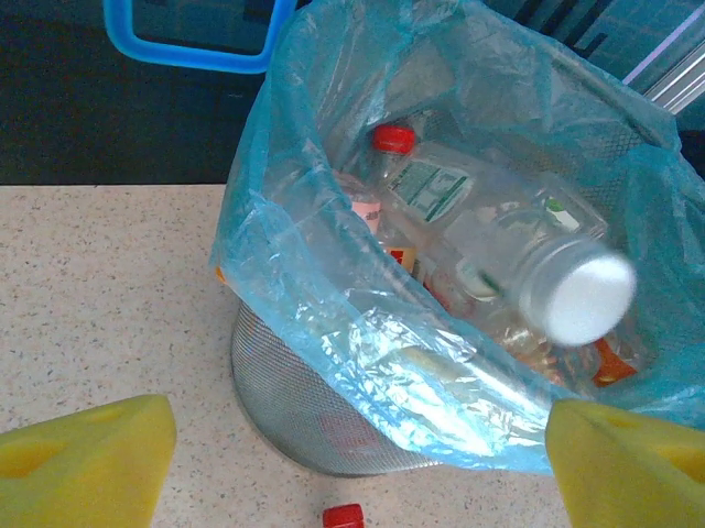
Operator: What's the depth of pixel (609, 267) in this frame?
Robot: The camera sees pixel (609, 267) at a depth of 15.2 cm.
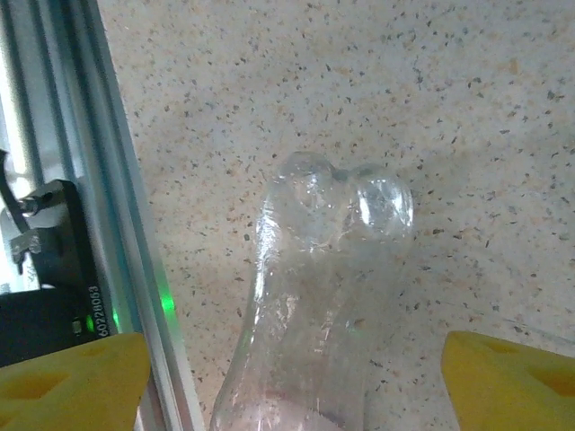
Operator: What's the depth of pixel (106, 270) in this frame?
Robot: The camera sees pixel (106, 270) at a depth of 22.8 cm.
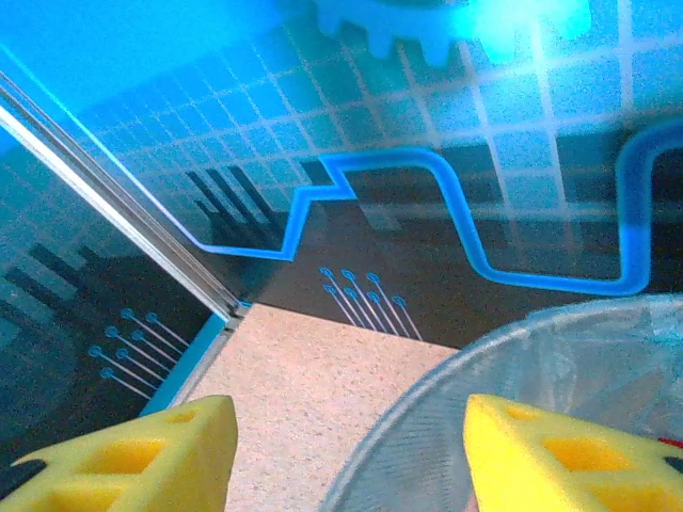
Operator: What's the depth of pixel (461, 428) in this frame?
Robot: The camera sees pixel (461, 428) at a depth of 19.0 cm.
